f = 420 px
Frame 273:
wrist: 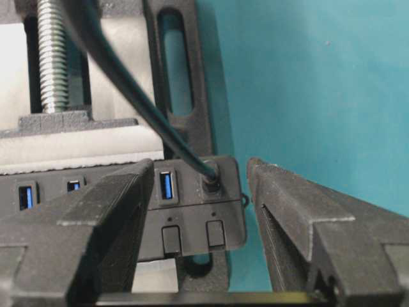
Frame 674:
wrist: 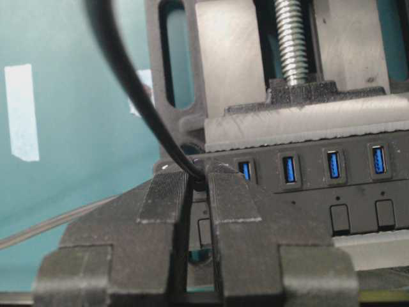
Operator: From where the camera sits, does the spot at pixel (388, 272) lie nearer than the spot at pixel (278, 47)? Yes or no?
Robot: yes
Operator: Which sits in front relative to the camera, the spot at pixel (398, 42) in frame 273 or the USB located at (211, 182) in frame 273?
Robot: the USB located at (211, 182) in frame 273
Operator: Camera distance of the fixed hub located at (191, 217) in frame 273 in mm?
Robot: 192 millimeters
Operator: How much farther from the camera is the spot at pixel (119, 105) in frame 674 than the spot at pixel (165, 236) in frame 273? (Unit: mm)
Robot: 72 millimeters
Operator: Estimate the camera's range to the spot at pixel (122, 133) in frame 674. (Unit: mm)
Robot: 259 millimeters
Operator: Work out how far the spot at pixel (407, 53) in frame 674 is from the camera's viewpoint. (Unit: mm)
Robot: 247 millimeters
